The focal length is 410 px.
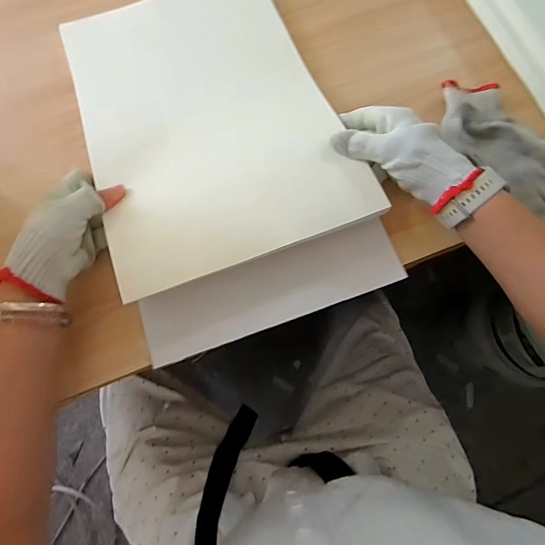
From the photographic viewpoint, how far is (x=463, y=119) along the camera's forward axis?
0.437 metres

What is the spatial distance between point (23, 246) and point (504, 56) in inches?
21.83

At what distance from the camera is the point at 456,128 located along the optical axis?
43.7 cm

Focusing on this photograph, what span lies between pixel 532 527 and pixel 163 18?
1.979 feet

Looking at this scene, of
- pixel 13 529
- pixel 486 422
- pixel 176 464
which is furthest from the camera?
pixel 486 422

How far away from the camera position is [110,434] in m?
0.657

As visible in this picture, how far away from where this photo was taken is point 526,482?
1.108m

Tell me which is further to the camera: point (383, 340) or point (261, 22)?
point (383, 340)

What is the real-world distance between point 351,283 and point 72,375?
0.927ft

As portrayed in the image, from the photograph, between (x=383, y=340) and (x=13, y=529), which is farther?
(x=383, y=340)

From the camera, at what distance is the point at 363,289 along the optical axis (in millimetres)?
432

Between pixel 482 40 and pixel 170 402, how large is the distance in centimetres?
66.4

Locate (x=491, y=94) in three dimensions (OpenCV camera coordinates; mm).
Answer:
(248, -204, 443)

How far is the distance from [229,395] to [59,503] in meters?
0.481

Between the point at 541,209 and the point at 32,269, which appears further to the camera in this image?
the point at 541,209

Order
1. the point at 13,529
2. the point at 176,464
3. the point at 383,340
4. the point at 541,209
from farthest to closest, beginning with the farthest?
the point at 383,340
the point at 176,464
the point at 541,209
the point at 13,529

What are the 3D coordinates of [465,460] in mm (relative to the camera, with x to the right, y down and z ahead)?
(251, 239, 588)

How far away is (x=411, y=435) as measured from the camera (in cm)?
57.5

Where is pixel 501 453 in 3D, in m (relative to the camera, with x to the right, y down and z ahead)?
(0.578, 0.443, 1.141)

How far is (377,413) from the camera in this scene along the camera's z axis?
614mm

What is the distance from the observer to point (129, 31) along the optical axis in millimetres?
457

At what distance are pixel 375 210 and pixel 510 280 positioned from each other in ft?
0.427

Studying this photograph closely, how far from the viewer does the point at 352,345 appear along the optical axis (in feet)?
2.331
